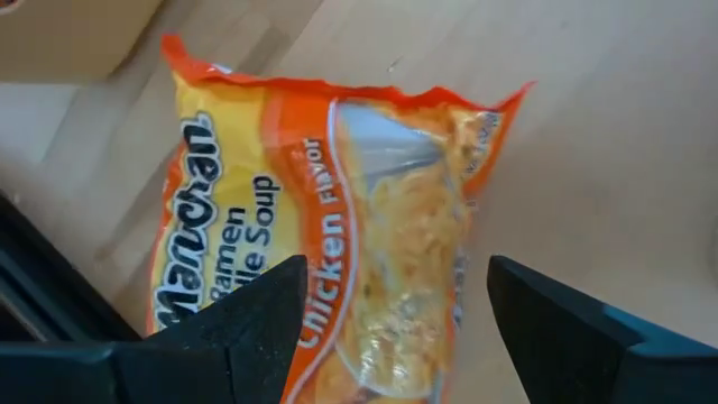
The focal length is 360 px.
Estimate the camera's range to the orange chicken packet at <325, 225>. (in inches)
4.3 in
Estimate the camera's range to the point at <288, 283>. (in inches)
3.4 in
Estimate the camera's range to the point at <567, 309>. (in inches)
2.8 in
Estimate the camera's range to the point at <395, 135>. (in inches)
4.2 in
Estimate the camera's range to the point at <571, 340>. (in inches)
2.7 in
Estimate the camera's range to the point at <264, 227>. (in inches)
4.5 in
